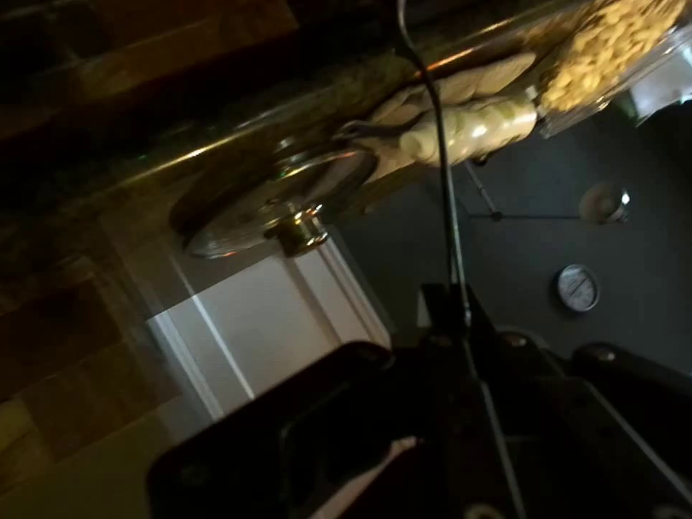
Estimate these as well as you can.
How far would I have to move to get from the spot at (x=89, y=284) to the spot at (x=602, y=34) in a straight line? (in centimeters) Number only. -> 51
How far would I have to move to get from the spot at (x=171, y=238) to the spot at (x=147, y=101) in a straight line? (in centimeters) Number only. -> 11
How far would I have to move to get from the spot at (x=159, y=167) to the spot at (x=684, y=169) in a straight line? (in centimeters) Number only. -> 345
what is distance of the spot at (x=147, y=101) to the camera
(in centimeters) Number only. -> 38
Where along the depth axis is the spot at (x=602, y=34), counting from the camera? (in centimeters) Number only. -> 52
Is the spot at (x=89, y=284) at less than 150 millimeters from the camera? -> Nope
